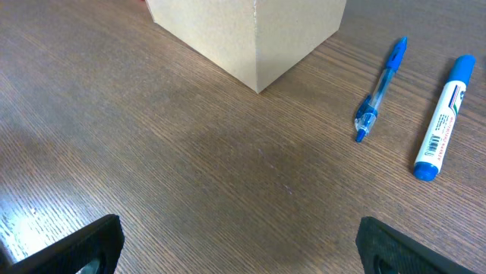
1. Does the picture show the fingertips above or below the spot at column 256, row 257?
The fingertips appear above the spot at column 256, row 257 in the picture.
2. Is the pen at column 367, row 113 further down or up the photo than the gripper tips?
In the photo, the pen at column 367, row 113 appears further up.
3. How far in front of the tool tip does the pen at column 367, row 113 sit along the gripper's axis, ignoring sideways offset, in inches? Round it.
In the pointing direction, the distance still to close between the jaws and the pen at column 367, row 113 is 5 in.
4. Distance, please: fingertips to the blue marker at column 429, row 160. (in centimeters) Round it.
The blue marker at column 429, row 160 lies roughly 16 cm from the fingertips.
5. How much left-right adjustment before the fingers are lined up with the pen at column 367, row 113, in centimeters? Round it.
The horizontal offset in the image from the tool tip to the pen at column 367, row 113 is 11 cm right.
